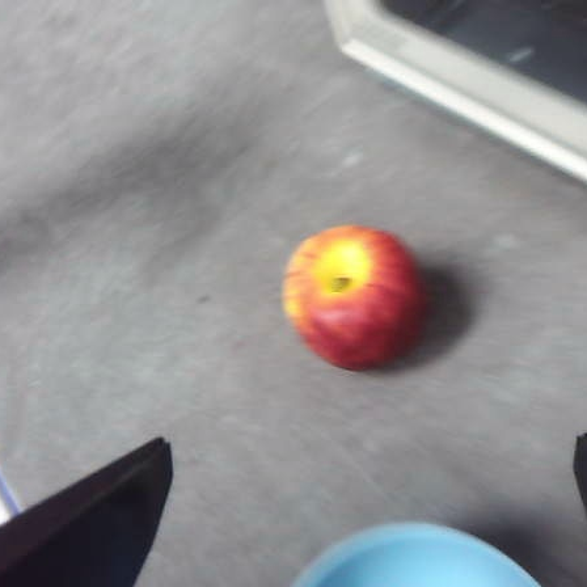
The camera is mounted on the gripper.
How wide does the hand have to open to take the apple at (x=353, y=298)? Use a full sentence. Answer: In reality, the apple at (x=353, y=298) is 6.8 cm wide.
